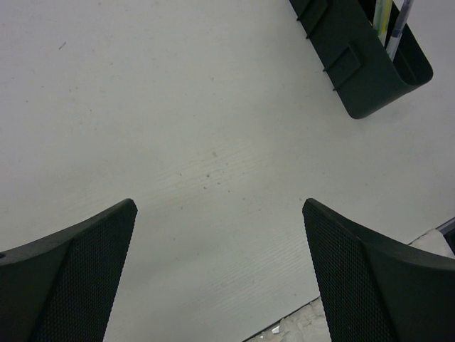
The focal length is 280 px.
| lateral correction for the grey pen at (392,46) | right |
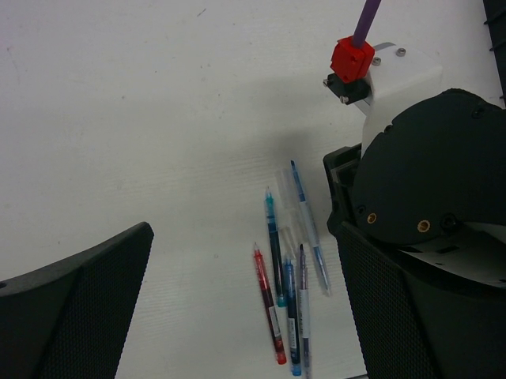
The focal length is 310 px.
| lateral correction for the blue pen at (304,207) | right |
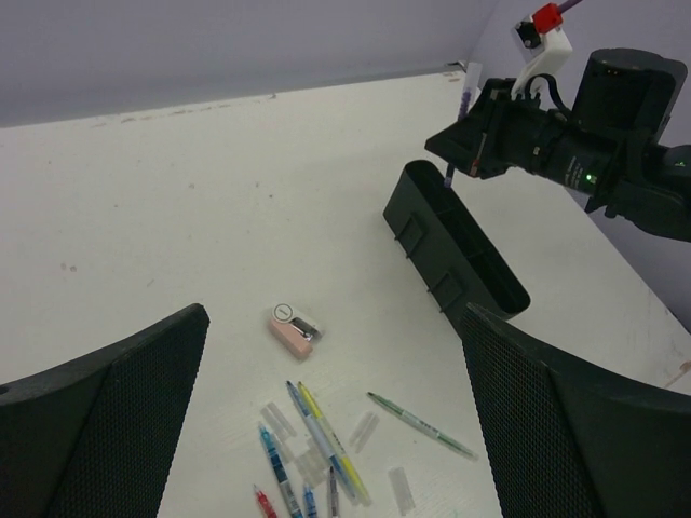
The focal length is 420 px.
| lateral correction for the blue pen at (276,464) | left |
